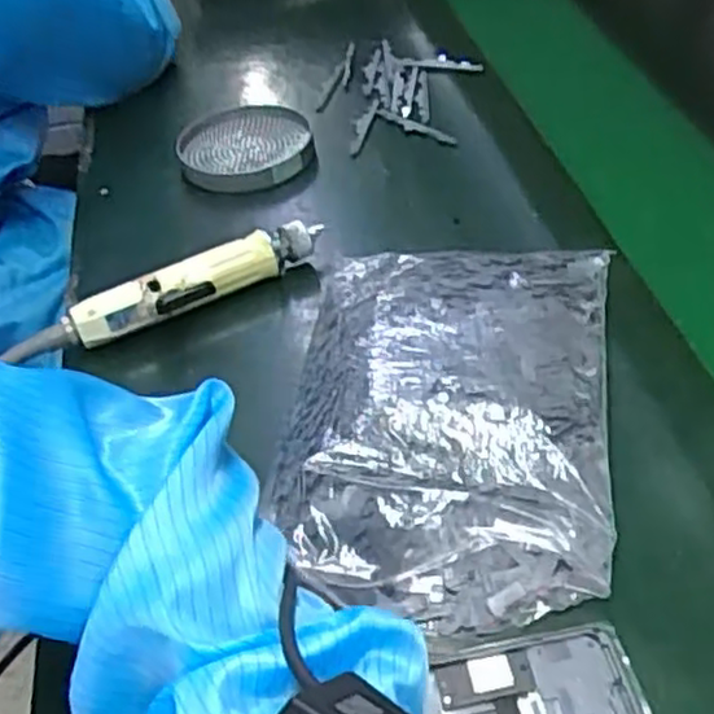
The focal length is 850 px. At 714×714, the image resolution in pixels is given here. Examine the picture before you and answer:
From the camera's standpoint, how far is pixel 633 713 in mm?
340

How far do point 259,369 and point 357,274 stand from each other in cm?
9.5

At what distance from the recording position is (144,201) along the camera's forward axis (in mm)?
718

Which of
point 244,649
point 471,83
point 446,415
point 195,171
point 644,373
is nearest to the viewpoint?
point 244,649

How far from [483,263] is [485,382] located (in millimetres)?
127

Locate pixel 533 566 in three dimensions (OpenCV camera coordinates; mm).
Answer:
(87, 103, 416)

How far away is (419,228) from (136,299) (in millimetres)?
209

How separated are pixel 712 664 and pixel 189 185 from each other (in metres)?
0.531

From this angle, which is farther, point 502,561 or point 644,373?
point 644,373

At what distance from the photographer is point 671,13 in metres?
0.990

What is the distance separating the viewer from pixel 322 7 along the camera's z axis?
1.080 metres

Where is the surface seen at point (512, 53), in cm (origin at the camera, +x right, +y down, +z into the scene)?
(18.2, -35.5, 101.2)

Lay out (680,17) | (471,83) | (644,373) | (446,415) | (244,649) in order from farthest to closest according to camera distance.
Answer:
(680,17)
(471,83)
(644,373)
(446,415)
(244,649)

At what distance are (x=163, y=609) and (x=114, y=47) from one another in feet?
1.972

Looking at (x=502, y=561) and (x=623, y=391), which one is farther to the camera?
(x=623, y=391)

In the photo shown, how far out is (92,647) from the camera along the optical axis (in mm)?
289

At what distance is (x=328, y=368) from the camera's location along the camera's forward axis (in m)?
0.515

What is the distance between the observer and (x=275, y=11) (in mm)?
1079

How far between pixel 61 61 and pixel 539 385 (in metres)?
0.509

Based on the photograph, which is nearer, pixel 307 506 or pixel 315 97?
pixel 307 506

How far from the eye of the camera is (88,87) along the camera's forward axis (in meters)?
0.767

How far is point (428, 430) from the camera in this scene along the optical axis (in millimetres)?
461

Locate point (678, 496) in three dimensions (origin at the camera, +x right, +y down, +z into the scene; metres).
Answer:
(0.167, 0.073, 0.442)
